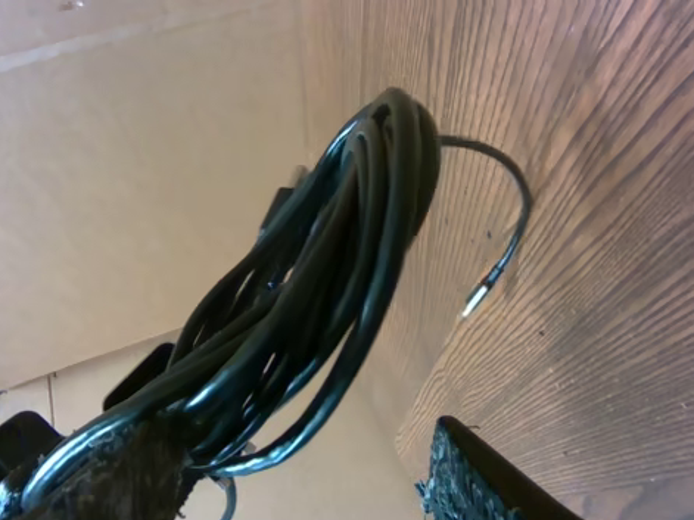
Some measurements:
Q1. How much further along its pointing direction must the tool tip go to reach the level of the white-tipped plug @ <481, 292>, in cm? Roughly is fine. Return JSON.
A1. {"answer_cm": 26}

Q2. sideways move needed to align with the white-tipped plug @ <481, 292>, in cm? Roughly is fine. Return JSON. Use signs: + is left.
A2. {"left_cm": -13}

